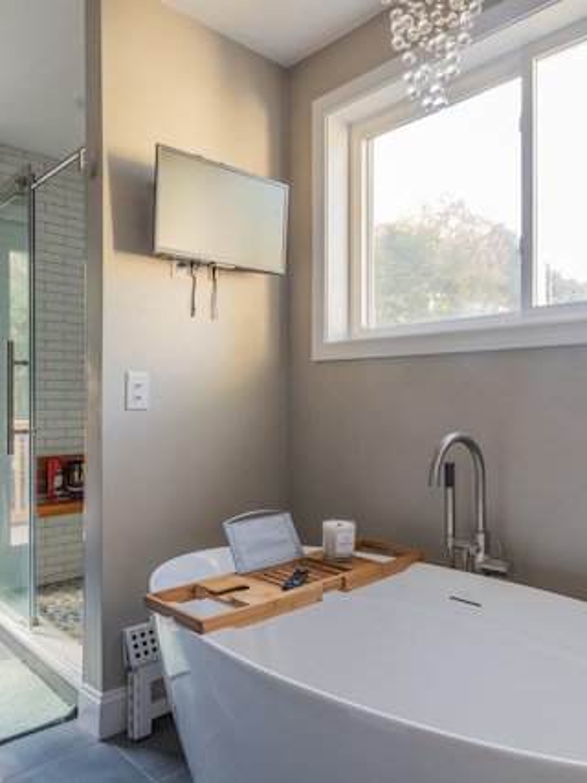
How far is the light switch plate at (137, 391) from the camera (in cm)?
201.8
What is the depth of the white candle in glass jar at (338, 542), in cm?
188.5
